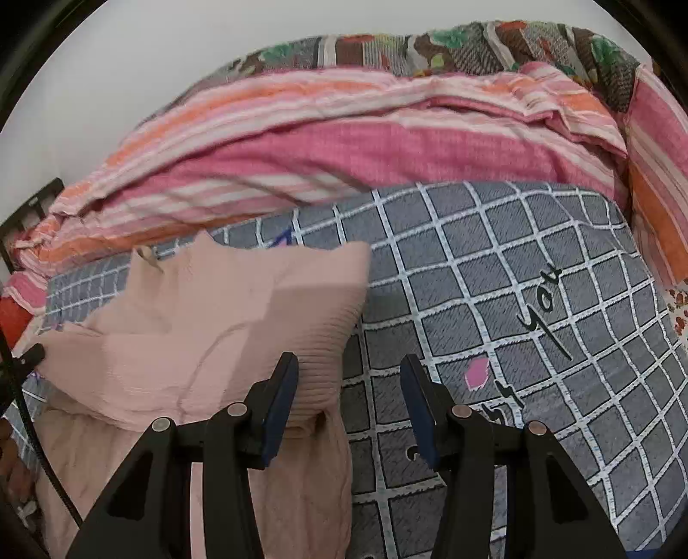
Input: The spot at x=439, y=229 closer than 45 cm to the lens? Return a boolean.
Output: true
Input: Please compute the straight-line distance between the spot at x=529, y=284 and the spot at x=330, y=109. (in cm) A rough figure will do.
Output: It's about 24 cm.
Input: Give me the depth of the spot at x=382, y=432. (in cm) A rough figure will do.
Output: Maybe 13 cm.
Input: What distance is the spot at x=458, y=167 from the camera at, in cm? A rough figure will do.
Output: Roughly 23 cm.
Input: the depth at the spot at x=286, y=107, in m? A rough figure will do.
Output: The camera is 0.22 m from the spot at x=286, y=107.
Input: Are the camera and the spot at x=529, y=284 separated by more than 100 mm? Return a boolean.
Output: true
